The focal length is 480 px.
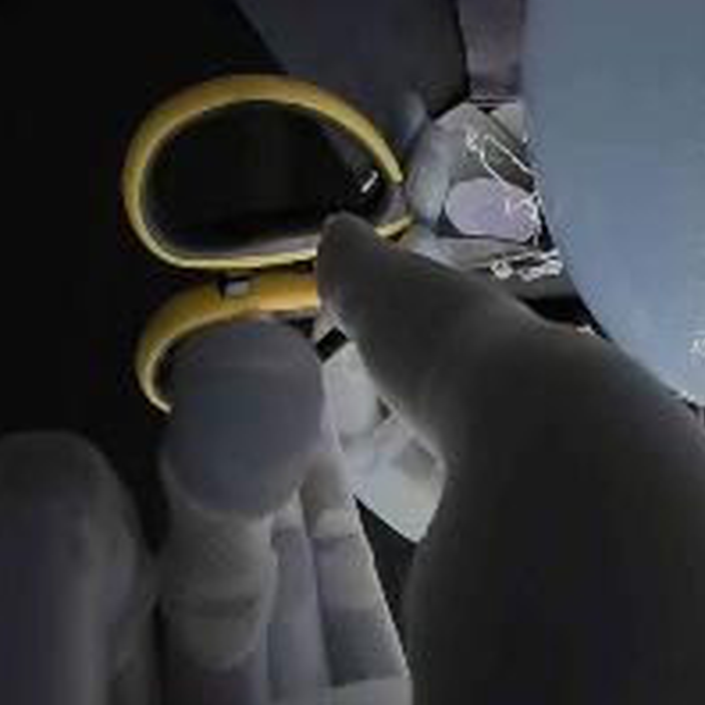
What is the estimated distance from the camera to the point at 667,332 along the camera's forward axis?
11.8 centimetres

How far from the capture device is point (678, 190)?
3.87 inches

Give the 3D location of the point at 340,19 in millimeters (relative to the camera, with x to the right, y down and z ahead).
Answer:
(-11, -165, 277)

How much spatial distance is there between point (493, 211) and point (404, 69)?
152mm

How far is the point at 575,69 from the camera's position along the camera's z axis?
0.116 m

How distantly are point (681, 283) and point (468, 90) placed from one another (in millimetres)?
243

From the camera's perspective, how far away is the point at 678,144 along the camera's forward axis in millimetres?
94

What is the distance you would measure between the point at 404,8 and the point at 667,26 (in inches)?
8.11

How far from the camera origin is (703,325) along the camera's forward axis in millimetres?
108

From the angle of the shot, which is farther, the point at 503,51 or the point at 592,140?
the point at 503,51

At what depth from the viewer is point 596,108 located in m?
0.112

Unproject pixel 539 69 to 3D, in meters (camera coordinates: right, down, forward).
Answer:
(0.053, -0.070, 0.131)

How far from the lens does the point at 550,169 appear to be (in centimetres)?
13.4

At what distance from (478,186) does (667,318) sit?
29.5cm

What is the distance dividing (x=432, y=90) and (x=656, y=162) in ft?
0.797

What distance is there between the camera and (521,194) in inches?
15.11

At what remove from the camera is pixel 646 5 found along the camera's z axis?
9.3 centimetres

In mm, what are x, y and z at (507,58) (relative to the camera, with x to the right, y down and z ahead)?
(91, -150, 274)

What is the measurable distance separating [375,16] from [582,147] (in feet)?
0.650
